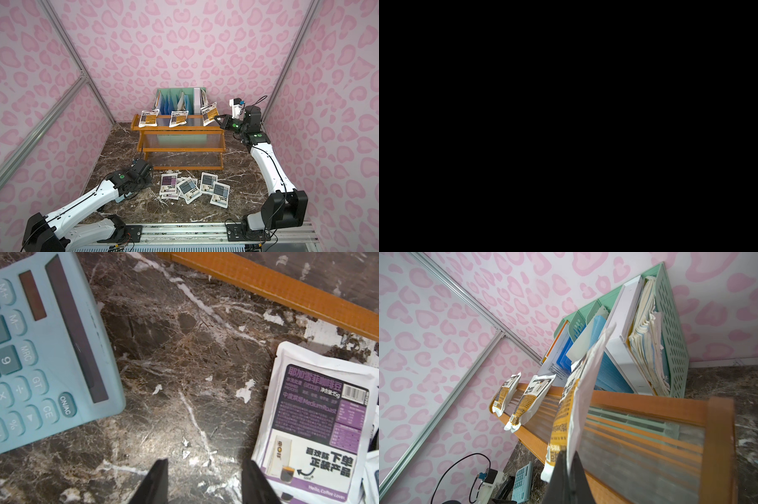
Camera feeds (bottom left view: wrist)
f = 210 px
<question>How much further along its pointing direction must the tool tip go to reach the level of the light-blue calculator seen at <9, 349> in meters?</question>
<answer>Measured along the approach axis, the fingertips are short of the light-blue calculator seen at <9, 349> by 0.071 m.</answer>
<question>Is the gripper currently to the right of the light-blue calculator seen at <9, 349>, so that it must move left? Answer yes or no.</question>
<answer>Yes.</answer>
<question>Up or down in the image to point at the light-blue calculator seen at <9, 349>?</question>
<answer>In the wrist camera image, pointing straight at the light-blue calculator seen at <9, 349> requires the gripper to move up.</answer>
